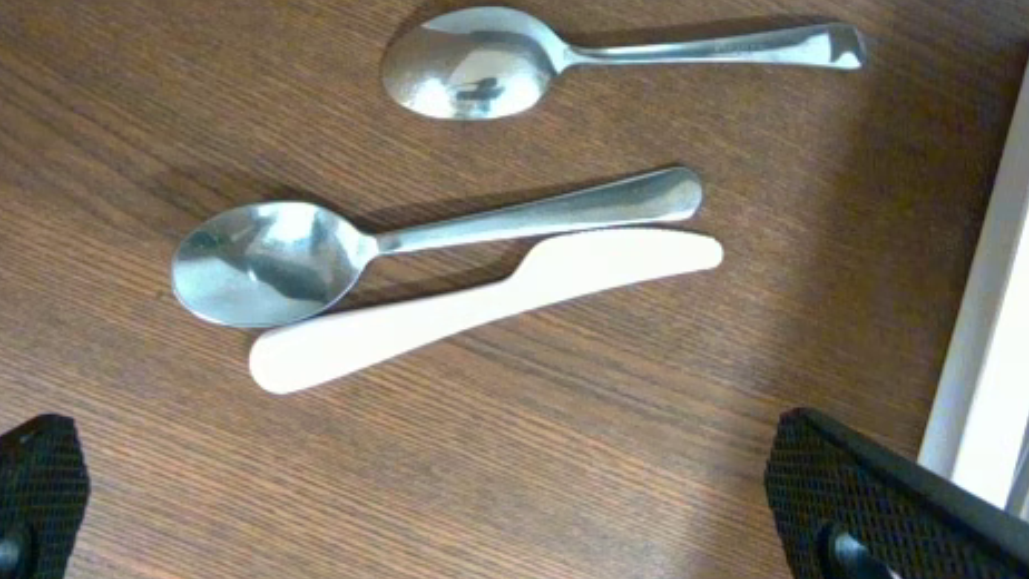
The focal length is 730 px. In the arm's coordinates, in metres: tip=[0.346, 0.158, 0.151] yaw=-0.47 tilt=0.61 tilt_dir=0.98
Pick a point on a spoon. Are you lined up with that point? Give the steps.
Spoon: at (471, 67)
Going straight down, the gripper lands at: (392, 360)
Gap right in the picture ≈ 0.027 m
Gap up in the picture ≈ 0.106 m
Picture right, in the arm's axes = (cos(yaw), sin(yaw)) = (cos(-0.47), sin(-0.47)) = (0.892, -0.453)
Picture up, in the arm's axes = (-sin(yaw), cos(yaw)) = (0.453, 0.892)
Move = gap right × picture right + gap up × picture up = 0.027 × (0.892, -0.453) + 0.106 × (0.453, 0.892) = (0.072, 0.082) m
Target = tip + move = (0.346, 0.158) + (0.072, 0.082) = (0.418, 0.240) m
Length of the move = √(0.072² + 0.082²) = 0.109 m
Lined up (within 0.02 m)? 0.109 ≥ 0.02, so no
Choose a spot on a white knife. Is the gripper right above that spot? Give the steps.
White knife: at (324, 348)
Going straight down, the gripper lands at: (392, 360)
Gap right in the picture ≈ -0.024 m
Gap up in the picture ≈ 0.005 m
Picture right, in the arm's axes = (cos(yaw), sin(yaw)) = (cos(-0.47), sin(-0.47)) = (0.892, -0.453)
Picture up, in the arm's axes = (-sin(yaw), cos(yaw)) = (0.453, 0.892)
Move = gap right × picture right + gap up × picture up = -0.024 × (0.892, -0.453) + 0.005 × (0.453, 0.892) = (-0.019, 0.015) m
Target = tip + move = (0.346, 0.158) + (-0.019, 0.015) = (0.327, 0.173) m
Length of the move = √((-0.019)² + 0.015²) = 0.024 m
Lined up (within 0.02 m)? 0.024 ≥ 0.02, so no
